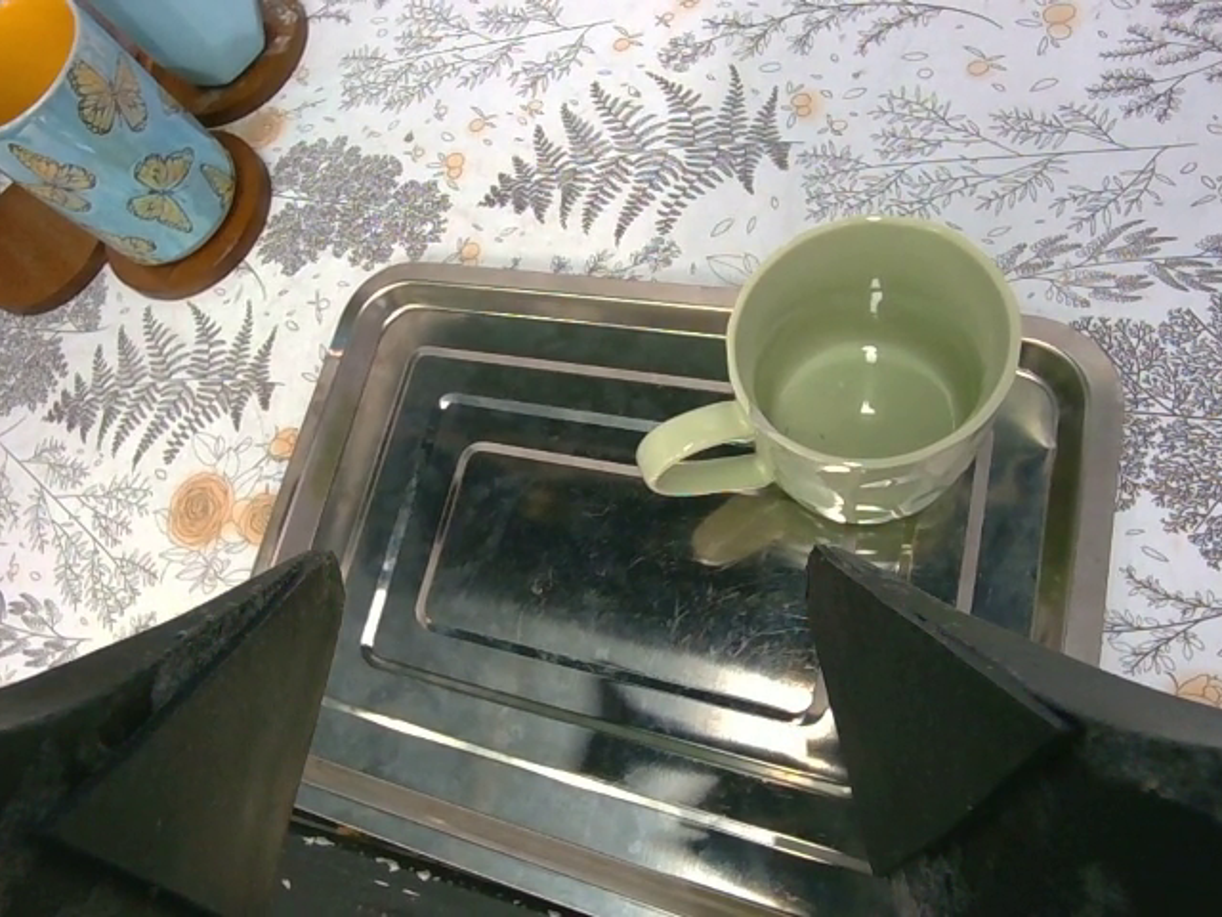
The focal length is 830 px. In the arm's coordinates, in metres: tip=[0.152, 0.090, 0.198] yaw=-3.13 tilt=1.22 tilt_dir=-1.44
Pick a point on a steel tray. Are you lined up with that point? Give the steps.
Steel tray: pixel (577, 740)
Spot straight below the gripper: (723, 666)
Error right in the image ≈ -0.060 m
Error up in the image ≈ -0.027 m
Image right, in the arm's axes = (cos(yaw), sin(yaw)) = (cos(-3.13), sin(-3.13)) = (-1.000, -0.012)
Image up, in the arm's axes = (-sin(yaw), cos(yaw)) = (0.012, -1.000)
Move = error right × image right + error up × image up = -0.060 × (-1.000, -0.012) + (-0.027) × (0.012, -1.000) = (0.060, 0.028) m
New position = tip + move = (0.152, 0.090) + (0.060, 0.028) = (0.212, 0.118) m
Length of the move = √(0.060² + 0.028²) = 0.066 m
Lined up (within 0.02 m)? 0.066 ≥ 0.02, so no
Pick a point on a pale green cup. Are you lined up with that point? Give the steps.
Pale green cup: pixel (875, 314)
Spot straight below the gripper: (723, 666)
Error right in the image ≈ 0.069 m
Error up in the image ≈ 0.126 m
Image right, in the arm's axes = (cos(yaw), sin(yaw)) = (cos(-3.13), sin(-3.13)) = (-1.000, -0.012)
Image up, in the arm's axes = (-sin(yaw), cos(yaw)) = (0.012, -1.000)
Move = error right × image right + error up × image up = 0.069 × (-1.000, -0.012) + 0.126 × (0.012, -1.000) = (-0.067, -0.127) m
New position = tip + move = (0.152, 0.090) + (-0.067, -0.127) = (0.085, -0.037) m
Length of the move = √((-0.067)² + (-0.127)²) = 0.144 m
Lined up (within 0.02 m)? 0.144 ≥ 0.02, so no
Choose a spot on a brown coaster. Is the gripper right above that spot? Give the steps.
Brown coaster: pixel (167, 281)
Spot straight below the gripper: (723, 666)
Error right in the image ≈ -0.302 m
Error up in the image ≈ 0.221 m
Image right, in the arm's axes = (cos(yaw), sin(yaw)) = (cos(-3.13), sin(-3.13)) = (-1.000, -0.012)
Image up, in the arm's axes = (-sin(yaw), cos(yaw)) = (0.012, -1.000)
Move = error right × image right + error up × image up = -0.302 × (-1.000, -0.012) + 0.221 × (0.012, -1.000) = (0.305, -0.217) m
New position = tip + move = (0.152, 0.090) + (0.305, -0.217) = (0.457, -0.127) m
Length of the move = √(0.305² + (-0.217)²) = 0.374 m
Lined up (within 0.02 m)? 0.374 ≥ 0.02, so no
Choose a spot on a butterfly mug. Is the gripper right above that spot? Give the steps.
Butterfly mug: pixel (54, 106)
Spot straight below the gripper: (723, 666)
Error right in the image ≈ -0.264 m
Error up in the image ≈ 0.238 m
Image right, in the arm's axes = (cos(yaw), sin(yaw)) = (cos(-3.13), sin(-3.13)) = (-1.000, -0.012)
Image up, in the arm's axes = (-sin(yaw), cos(yaw)) = (0.012, -1.000)
Move = error right × image right + error up × image up = -0.264 × (-1.000, -0.012) + 0.238 × (0.012, -1.000) = (0.267, -0.235) m
New position = tip + move = (0.152, 0.090) + (0.267, -0.235) = (0.419, -0.145) m
Length of the move = √(0.267² + (-0.235)²) = 0.356 m
Lined up (within 0.02 m)? 0.356 ≥ 0.02, so no
